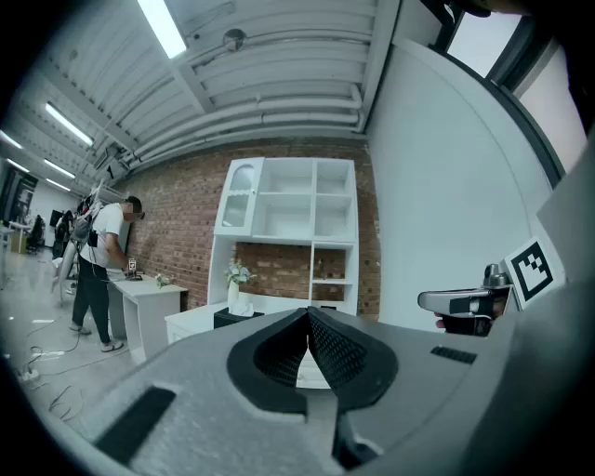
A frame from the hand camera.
the tissue box at column 235, row 317 distance from point column 324, row 244 - 62.6 cm.
point column 255, row 238 distance from point column 198, row 235 - 78.4 cm.
point column 367, row 130 distance from point column 302, row 125 - 74.3 cm.
point column 414, row 284 distance from point column 379, row 192 - 83.4 cm.
the tissue box at column 235, row 317 observed depth - 50.8 cm.
camera depth of point column 367, row 130 - 127.5 cm.
